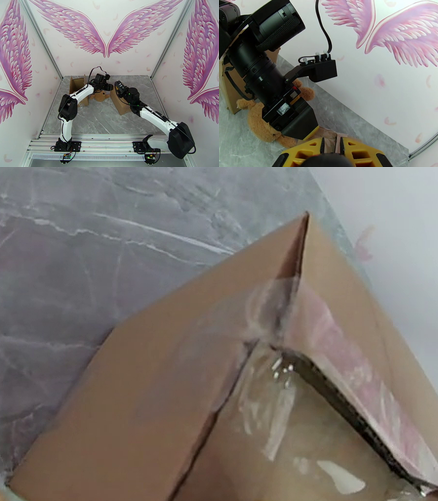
How do the surface at <426, 217> and the surface at <328, 453> compare, which is closer to the camera?
The surface at <328, 453>

Say the depth of the surface at <84, 290>. (in cm)
26.4 cm

The surface at <369, 458> vs the surface at <201, 388>: is the first one nearer the camera? Yes or no?
No

The surface at <81, 171> is it farther from camera than the surface at <14, 415>? Yes or no?
Yes

